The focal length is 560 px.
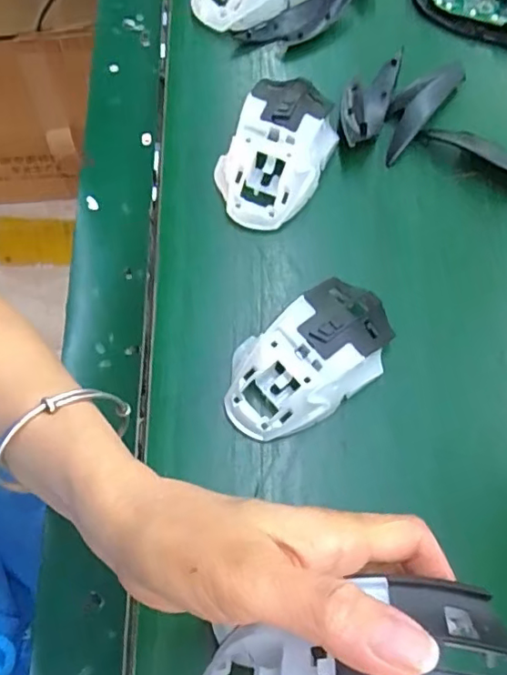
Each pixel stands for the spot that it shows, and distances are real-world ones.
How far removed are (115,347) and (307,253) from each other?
142 mm

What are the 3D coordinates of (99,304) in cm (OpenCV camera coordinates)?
(-9.9, -2.0, 36.0)

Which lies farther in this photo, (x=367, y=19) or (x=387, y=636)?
(x=367, y=19)

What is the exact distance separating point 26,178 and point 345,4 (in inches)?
33.10

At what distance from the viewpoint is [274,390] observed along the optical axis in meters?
0.33

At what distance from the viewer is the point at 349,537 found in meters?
0.19

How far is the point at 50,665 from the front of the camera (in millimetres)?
279

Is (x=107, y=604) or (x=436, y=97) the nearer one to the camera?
(x=107, y=604)

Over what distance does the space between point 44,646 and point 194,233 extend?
26.6cm

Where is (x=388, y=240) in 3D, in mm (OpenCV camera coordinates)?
(93, -65, 399)

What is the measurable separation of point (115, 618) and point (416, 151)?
0.37 meters

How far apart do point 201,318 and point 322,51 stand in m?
0.24

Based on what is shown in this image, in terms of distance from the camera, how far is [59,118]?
3.252 feet

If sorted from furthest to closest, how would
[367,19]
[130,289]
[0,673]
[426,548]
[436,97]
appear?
[367,19]
[436,97]
[130,289]
[0,673]
[426,548]

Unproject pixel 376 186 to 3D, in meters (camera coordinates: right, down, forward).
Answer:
(0.086, -0.105, 0.412)

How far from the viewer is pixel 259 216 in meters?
0.38

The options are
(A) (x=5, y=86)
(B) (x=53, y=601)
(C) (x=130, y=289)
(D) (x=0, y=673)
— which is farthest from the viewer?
(A) (x=5, y=86)

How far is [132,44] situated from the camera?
43.7cm

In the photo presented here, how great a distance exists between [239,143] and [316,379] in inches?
6.59

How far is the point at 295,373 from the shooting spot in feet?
1.06

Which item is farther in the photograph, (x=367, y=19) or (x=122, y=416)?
(x=367, y=19)

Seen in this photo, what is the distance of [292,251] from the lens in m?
0.38

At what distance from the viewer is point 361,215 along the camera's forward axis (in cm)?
40.3
